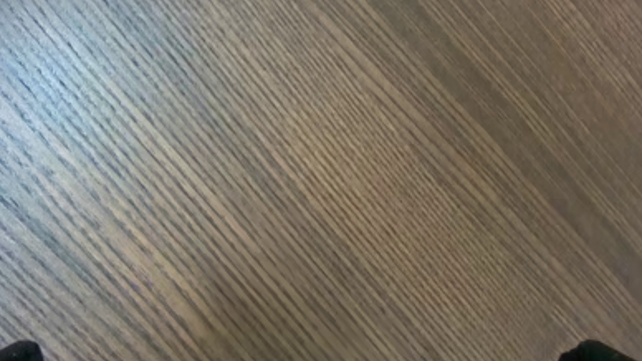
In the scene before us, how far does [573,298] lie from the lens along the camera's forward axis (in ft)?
0.666

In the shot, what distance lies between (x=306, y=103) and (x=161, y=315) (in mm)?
81

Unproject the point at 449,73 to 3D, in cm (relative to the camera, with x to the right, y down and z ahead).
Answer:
(4.7, -3.9, 19.9)

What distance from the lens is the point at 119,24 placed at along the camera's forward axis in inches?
6.39

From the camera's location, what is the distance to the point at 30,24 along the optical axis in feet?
0.505

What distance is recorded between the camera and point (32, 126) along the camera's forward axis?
15.0cm

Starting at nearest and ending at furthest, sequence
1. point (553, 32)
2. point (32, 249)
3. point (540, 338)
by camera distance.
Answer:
point (32, 249) < point (540, 338) < point (553, 32)

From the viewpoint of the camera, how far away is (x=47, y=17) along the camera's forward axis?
15.6 centimetres

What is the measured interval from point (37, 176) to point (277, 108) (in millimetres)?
74

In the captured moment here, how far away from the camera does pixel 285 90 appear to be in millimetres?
177

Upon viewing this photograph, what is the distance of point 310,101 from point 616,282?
0.458 ft

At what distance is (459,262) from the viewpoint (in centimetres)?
18.9

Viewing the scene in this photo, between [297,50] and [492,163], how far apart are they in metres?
0.083

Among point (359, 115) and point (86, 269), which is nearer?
point (86, 269)

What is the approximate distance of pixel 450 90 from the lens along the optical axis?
0.649ft

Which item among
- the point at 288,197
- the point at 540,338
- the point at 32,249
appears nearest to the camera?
the point at 32,249

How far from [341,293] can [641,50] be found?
0.171 meters

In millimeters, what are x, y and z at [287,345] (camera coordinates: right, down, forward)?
(-11, 51, 166)

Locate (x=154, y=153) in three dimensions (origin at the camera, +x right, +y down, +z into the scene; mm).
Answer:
(-50, -8, 161)

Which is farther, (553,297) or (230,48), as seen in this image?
(553,297)

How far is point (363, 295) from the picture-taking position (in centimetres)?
17.6

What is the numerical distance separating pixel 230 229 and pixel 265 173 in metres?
0.021
